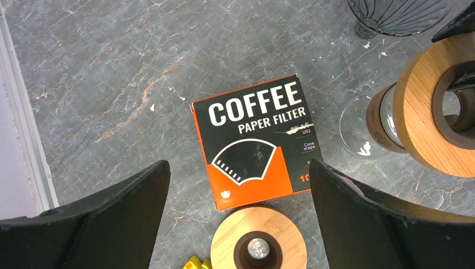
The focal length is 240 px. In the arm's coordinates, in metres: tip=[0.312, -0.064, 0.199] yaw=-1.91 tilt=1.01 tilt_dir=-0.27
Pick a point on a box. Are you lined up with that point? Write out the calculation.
Box: at (257, 137)
Going straight down, the gripper lands at: (252, 165)
Error right in the image ~ 0.006 m
Error up in the image ~ 0.033 m
Image right, in the arm's axes = (cos(yaw), sin(yaw)) = (cos(-1.91), sin(-1.91)) = (-0.333, -0.943)
Image up, in the arm's axes = (-sin(yaw), cos(yaw)) = (0.943, -0.333)
Move = error right * image right + error up * image up = 0.006 * (-0.333, -0.943) + 0.033 * (0.943, -0.333) = (0.029, -0.017) m
New position = tip + move = (0.312, -0.064) + (0.029, -0.017) = (0.341, -0.081) m
Length of the move = sqrt(0.029**2 + (-0.017)**2) = 0.034 m
Lined up (within 0.02 m)? 0.034 >= 0.02, so no
